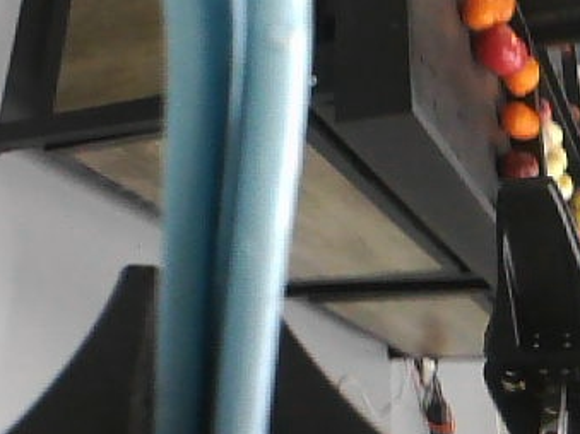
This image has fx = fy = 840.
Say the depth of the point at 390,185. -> The depth is 1343 mm.
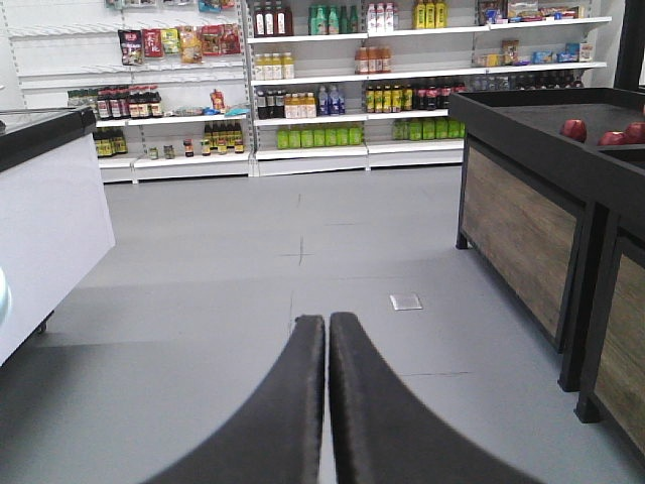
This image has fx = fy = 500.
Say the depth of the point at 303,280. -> The depth is 2265 mm.
